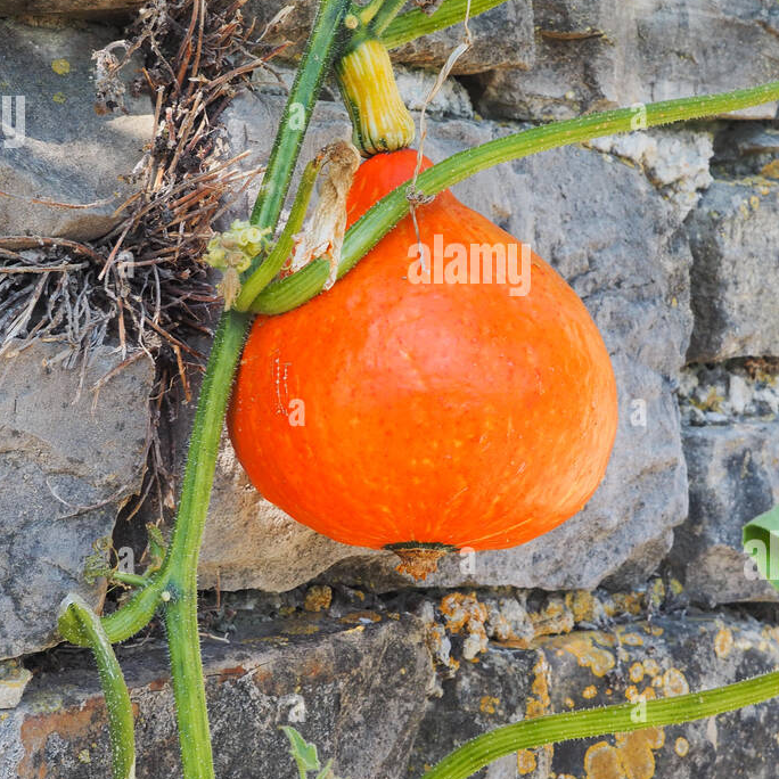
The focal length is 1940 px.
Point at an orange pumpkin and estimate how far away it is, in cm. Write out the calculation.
Location: (428, 387)
Edges: (229, 423), (606, 359)
Span in pixels = √((606 - 229)² + (423 - 359)²) = 382 px
Physical span ≈ 16.1 cm
Depth = focal length × physical span / span in pixels = 1940 × 16.1 / 382 = 81.8 cm
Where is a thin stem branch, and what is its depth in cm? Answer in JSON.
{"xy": [231, 321], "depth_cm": 83.6}
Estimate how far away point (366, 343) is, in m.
0.807
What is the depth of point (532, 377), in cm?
81.7
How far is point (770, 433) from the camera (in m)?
1.206
